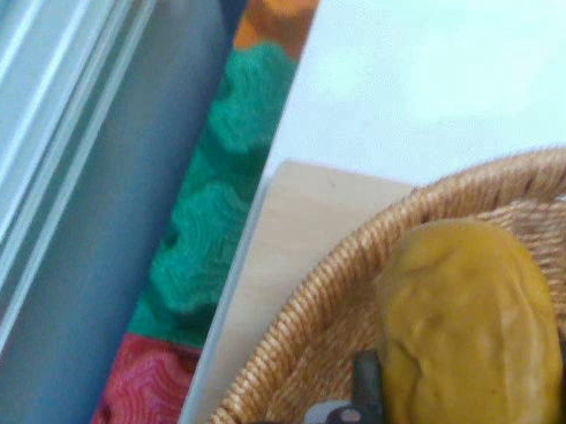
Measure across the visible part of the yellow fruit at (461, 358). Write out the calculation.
Physical span ≈ 4.1 cm
Opposite edges: (383, 367), (560, 347)
Span in pixels = sqrt((560 - 383)^2 + (367 - 347)^2) = 178 px
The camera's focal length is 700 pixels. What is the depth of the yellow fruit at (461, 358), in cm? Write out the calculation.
Distance = focal length * physical span / span in pixels = 700 * 4.1 / 178 = 16.1 cm
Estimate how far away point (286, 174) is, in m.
0.339
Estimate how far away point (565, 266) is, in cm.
29.8
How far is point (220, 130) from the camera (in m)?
0.610
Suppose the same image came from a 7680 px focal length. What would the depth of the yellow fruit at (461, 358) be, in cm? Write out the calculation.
Distance = focal length * physical span / span in pixels = 7680 * 4.1 / 178 = 176.9 cm
